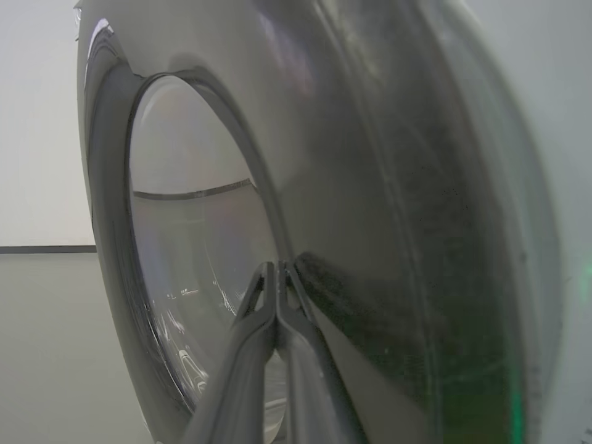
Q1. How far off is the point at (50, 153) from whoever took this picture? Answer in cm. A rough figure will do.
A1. 110 cm

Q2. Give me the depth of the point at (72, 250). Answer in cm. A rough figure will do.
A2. 122 cm

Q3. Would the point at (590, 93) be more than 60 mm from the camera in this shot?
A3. yes

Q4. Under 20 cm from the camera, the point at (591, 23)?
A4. yes

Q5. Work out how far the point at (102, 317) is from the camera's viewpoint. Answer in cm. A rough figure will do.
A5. 86 cm

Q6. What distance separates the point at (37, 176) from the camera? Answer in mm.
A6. 1101 mm

